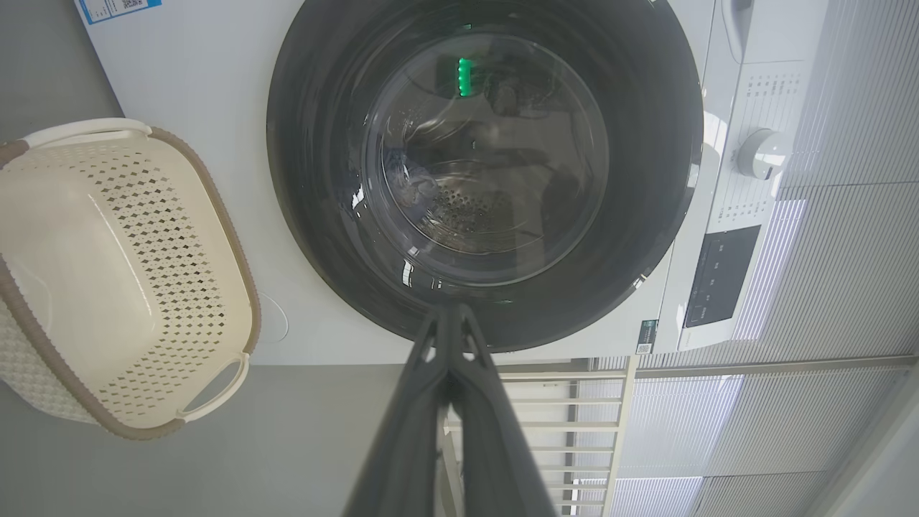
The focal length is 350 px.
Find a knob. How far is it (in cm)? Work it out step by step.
Pixel: (764, 155)
Edges: (756, 178), (772, 130)
Span in pixels = sqrt((772 - 756)^2 + (178 - 130)^2) = 51 px
Actual span: about 5.2 cm
Distance = focal length * actual span / span in pixels = 350 * 5.2 / 51 = 35.7 cm
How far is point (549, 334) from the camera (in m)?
0.451
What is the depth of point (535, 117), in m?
0.390
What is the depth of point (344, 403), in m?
0.945
